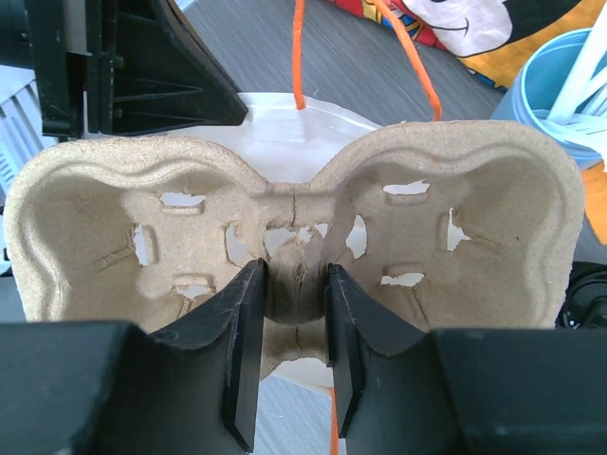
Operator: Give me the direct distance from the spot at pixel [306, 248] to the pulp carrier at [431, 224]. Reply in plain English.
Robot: Roughly 3 inches in a straight line.
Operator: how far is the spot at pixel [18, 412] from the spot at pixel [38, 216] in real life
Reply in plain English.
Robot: I get 5 inches.
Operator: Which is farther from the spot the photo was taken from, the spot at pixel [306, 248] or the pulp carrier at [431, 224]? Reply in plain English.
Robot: The pulp carrier at [431, 224] sits farther back.
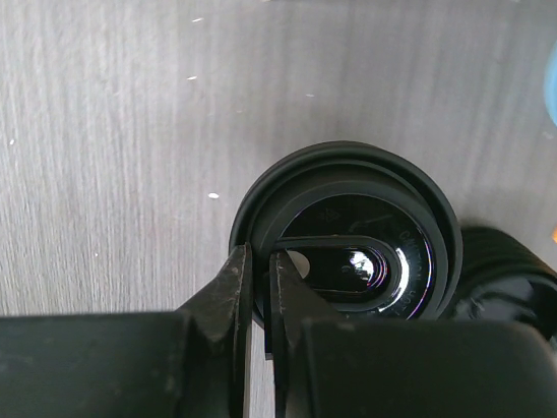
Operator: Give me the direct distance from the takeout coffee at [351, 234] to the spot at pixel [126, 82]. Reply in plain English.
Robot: Roughly 7 inches in a straight line.
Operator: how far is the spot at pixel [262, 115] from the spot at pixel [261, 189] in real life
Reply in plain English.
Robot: I get 5 inches.
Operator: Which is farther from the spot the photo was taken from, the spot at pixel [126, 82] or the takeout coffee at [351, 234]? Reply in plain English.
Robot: The spot at pixel [126, 82] sits farther back.
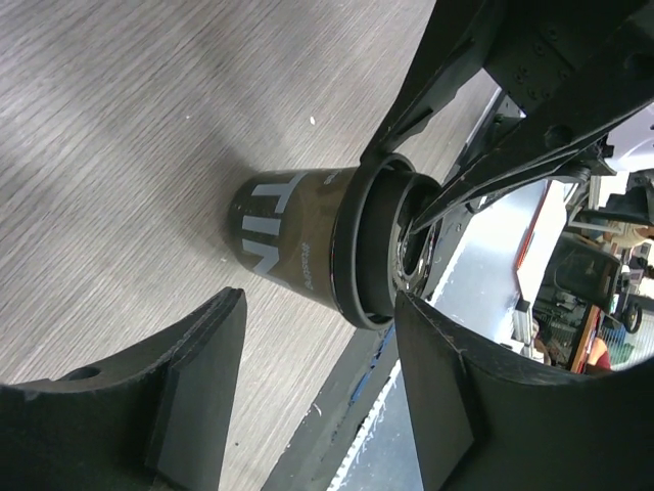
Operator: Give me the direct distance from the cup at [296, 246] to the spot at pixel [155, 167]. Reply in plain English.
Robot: Roughly 3 inches in a straight line.
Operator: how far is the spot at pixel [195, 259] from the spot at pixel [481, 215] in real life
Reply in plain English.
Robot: I get 18 inches.
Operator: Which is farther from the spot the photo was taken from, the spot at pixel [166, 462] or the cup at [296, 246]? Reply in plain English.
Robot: The cup at [296, 246] sits farther back.
